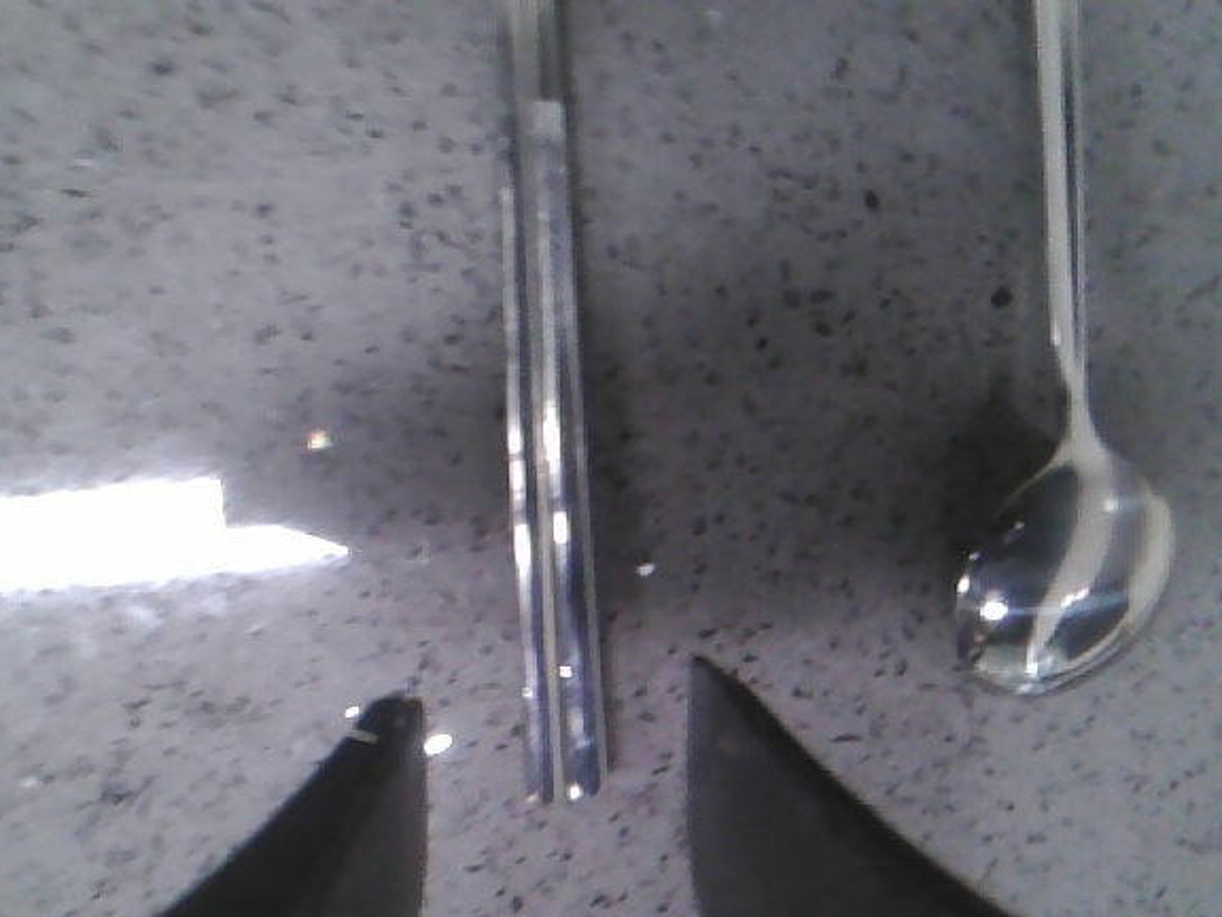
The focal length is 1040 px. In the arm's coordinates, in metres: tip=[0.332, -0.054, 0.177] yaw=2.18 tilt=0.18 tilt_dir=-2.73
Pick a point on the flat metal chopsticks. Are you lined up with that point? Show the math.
Flat metal chopsticks: pixel (554, 446)
Going straight down, the gripper lands at: (552, 609)
Gap right in the picture ≈ 0.001 m
Gap up in the picture ≈ 0.027 m
Picture right, in the arm's axes = (cos(yaw), sin(yaw)) = (cos(2.18), sin(2.18)) = (-0.572, 0.820)
Picture up, in the arm's axes = (-sin(yaw), cos(yaw)) = (-0.820, -0.572)
Move = gap right · picture right + gap up · picture up = 0.001 · (-0.572, 0.820) + 0.027 · (-0.820, -0.572) = (-0.023, -0.015) m
Goal = tip + move = (0.332, -0.054) + (-0.023, -0.015) = (0.309, -0.069) m
Distance to move = √((-0.023)² + (-0.015)²) = 0.027 m
Lined up (within 0.02 m)? 0.027 ≥ 0.02, so no
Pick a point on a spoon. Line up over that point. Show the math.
Spoon: pixel (1063, 557)
Going straight down, the gripper lands at: (552, 609)
Gap right in the picture ≈ 0.084 m
Gap up in the picture ≈ 0.007 m
Picture right, in the arm's axes = (cos(yaw), sin(yaw)) = (cos(2.18), sin(2.18)) = (-0.572, 0.820)
Picture up, in the arm's axes = (-sin(yaw), cos(yaw)) = (-0.820, -0.572)
Move = gap right · picture right + gap up · picture up = 0.084 · (-0.572, 0.820) + 0.007 · (-0.820, -0.572) = (-0.054, 0.065) m
Goal = tip + move = (0.332, -0.054) + (-0.054, 0.065) = (0.278, 0.011) m
Distance to move = √((-0.054)² + 0.065²) = 0.085 m
Lined up before the move (within 0.02 m)? 0.085 ≥ 0.02, so no
